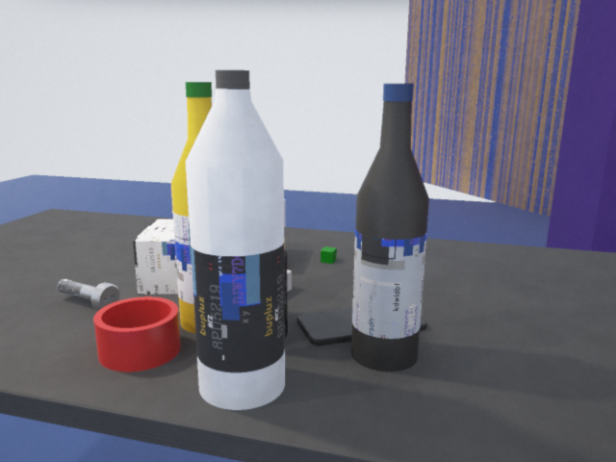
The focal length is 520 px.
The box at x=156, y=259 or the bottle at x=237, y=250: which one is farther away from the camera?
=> The box.
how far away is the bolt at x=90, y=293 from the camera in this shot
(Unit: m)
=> 0.701 meters.
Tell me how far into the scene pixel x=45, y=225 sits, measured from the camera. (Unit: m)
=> 1.116 meters.
